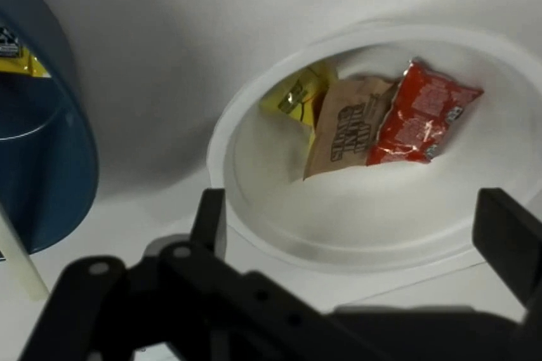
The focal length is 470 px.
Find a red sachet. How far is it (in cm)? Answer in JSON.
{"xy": [430, 102], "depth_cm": 22.4}
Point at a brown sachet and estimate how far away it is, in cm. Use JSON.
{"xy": [356, 102], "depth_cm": 22.8}
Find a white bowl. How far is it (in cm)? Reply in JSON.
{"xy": [362, 217], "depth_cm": 26.4}
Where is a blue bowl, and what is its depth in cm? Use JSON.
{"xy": [30, 134], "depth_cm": 24.8}
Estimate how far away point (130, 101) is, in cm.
24.6
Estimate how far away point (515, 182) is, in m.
0.22
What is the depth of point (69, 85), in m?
0.16
